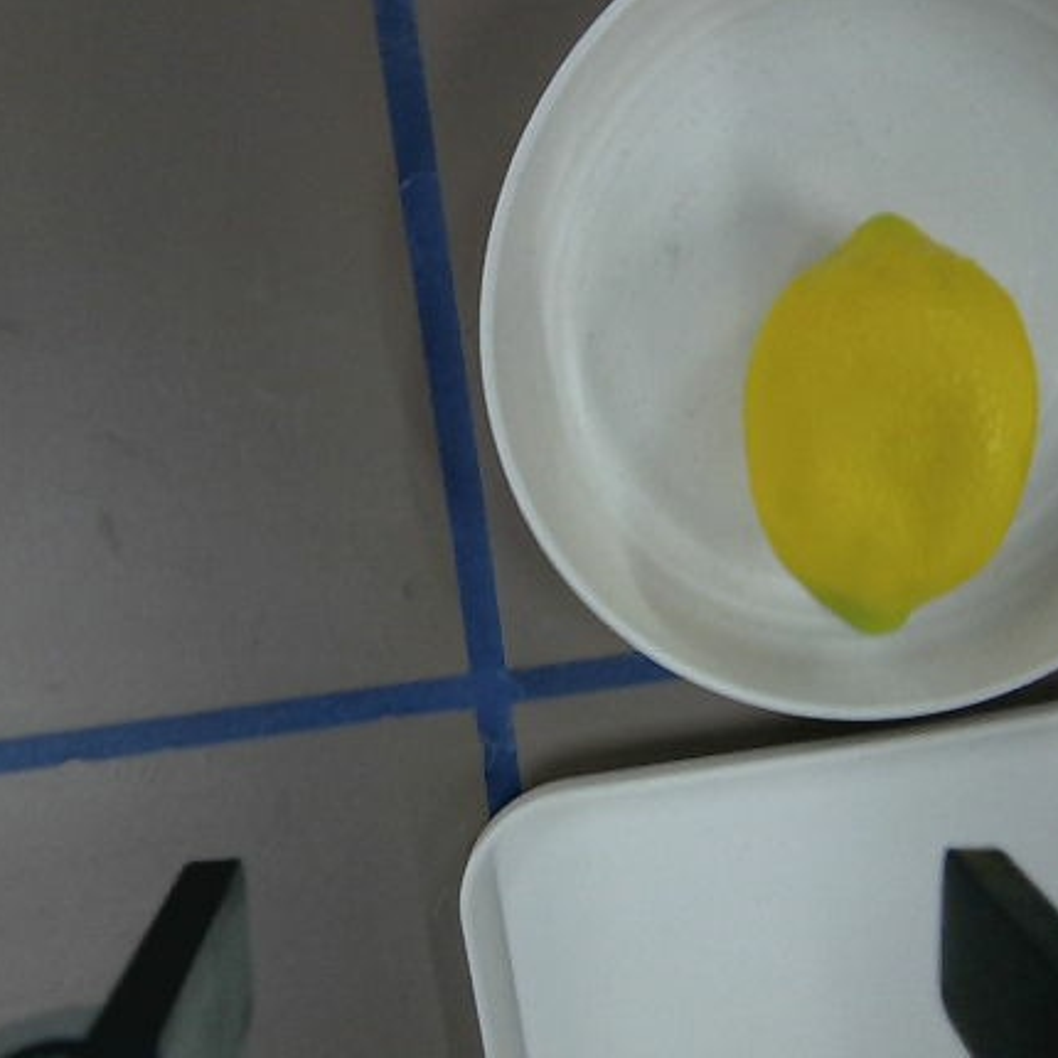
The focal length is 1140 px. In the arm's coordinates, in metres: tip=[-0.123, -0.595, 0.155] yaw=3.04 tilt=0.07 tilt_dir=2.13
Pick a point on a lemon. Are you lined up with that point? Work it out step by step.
Lemon: pixel (894, 380)
Spot straight below the gripper: (522, 591)
Gap right in the picture: about 0.074 m
Gap up in the picture: about 0.061 m
Picture right, in the arm's axes = (cos(yaw), sin(yaw)) = (cos(3.04), sin(3.04)) = (-0.995, 0.101)
Picture up, in the arm's axes = (-sin(yaw), cos(yaw)) = (-0.101, -0.995)
Move = gap right * picture right + gap up * picture up = 0.074 * (-0.995, 0.101) + 0.061 * (-0.101, -0.995) = (-0.080, -0.053) m
Target = tip + move = (-0.123, -0.595) + (-0.080, -0.053) = (-0.203, -0.648) m
Length of the move = sqrt((-0.080)^2 + (-0.053)^2) = 0.096 m
Lined up (within 0.02 m)? 0.096 >= 0.02, so no
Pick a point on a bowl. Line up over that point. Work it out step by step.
Bowl: pixel (980, 60)
Spot straight below the gripper: (522, 591)
Gap right in the picture: about 0.113 m
Gap up in the picture: about 0.132 m
Picture right, in the arm's axes = (cos(yaw), sin(yaw)) = (cos(3.04), sin(3.04)) = (-0.995, 0.101)
Picture up, in the arm's axes = (-sin(yaw), cos(yaw)) = (-0.101, -0.995)
Move = gap right * picture right + gap up * picture up = 0.113 * (-0.995, 0.101) + 0.132 * (-0.101, -0.995) = (-0.126, -0.120) m
Target = tip + move = (-0.123, -0.595) + (-0.126, -0.120) = (-0.249, -0.715) m
Length of the move = sqrt((-0.126)^2 + (-0.120)^2) = 0.174 m
Lined up already (within 0.02 m)? 0.174 >= 0.02, so no
